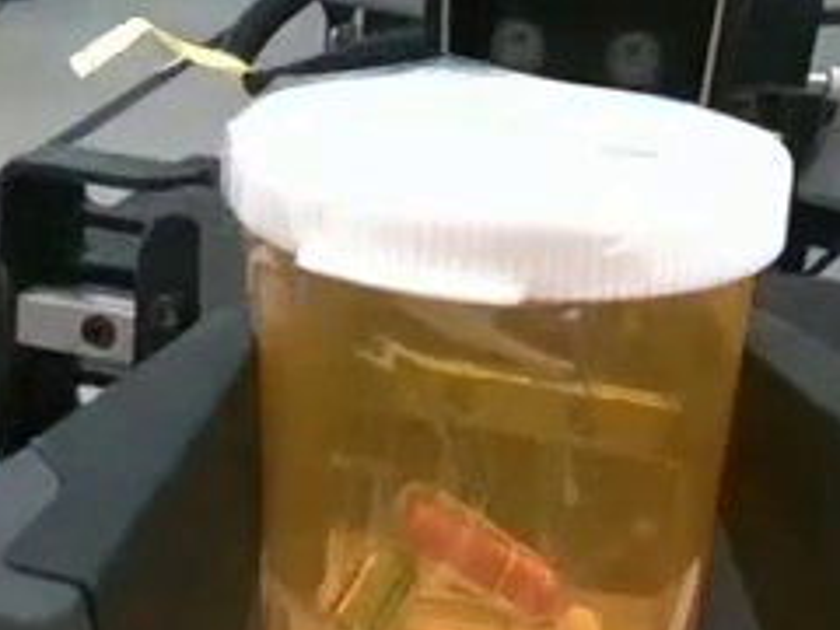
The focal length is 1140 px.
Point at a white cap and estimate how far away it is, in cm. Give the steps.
Pixel: (467, 183)
Opposite edges: (230, 144), (782, 236)
Size in pixels = √((782 - 230)² + (236 - 144)²) = 560 px
Actual size ≈ 4.3 cm
Distance from the camera = focal length × actual size / size in pixels = 1140 × 4.3 / 560 = 8.8 cm
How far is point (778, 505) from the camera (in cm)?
8.8
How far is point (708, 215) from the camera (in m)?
0.081
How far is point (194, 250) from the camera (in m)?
0.168
